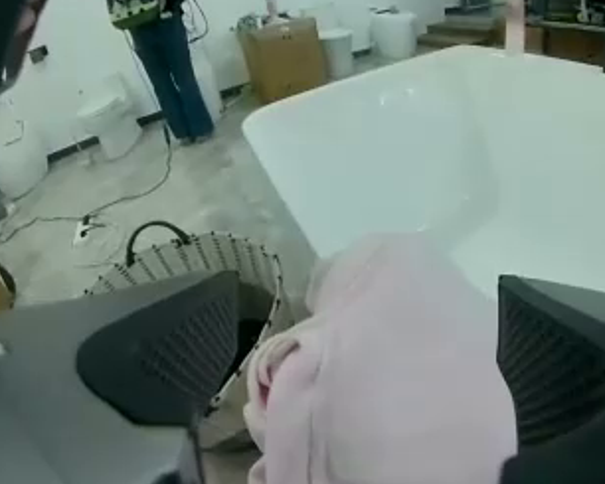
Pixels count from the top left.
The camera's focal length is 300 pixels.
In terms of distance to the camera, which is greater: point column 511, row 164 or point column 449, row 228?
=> point column 449, row 228
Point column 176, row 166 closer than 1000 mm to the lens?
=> no
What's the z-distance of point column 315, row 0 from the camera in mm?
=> 2389 mm
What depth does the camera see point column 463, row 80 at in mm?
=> 676 mm
